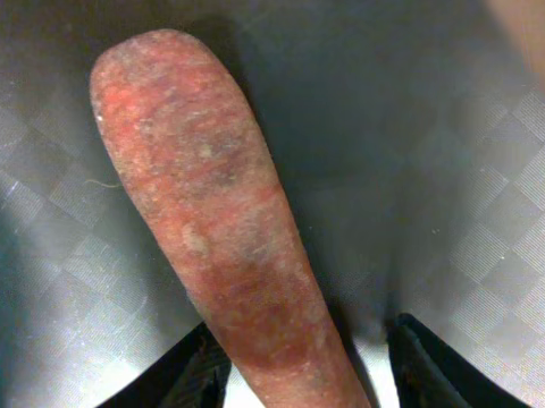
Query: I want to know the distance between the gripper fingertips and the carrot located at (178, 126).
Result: approx. 6.0 centimeters
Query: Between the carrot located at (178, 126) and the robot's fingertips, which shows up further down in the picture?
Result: the robot's fingertips
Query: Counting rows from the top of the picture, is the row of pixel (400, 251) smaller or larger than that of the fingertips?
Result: smaller
